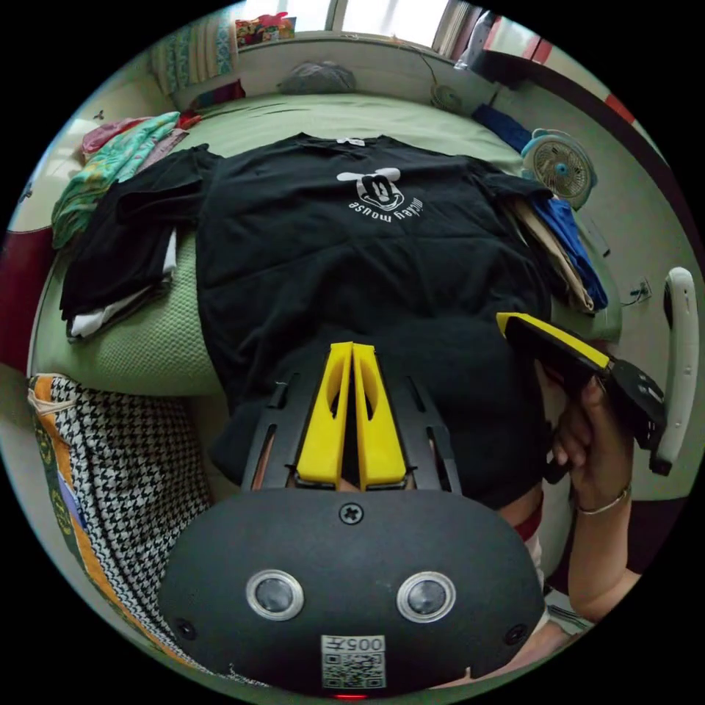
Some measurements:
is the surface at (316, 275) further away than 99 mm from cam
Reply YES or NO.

YES

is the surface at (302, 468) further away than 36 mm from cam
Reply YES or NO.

YES

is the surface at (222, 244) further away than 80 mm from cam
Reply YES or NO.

YES

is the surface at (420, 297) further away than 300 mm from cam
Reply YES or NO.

NO

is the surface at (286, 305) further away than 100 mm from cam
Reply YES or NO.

YES

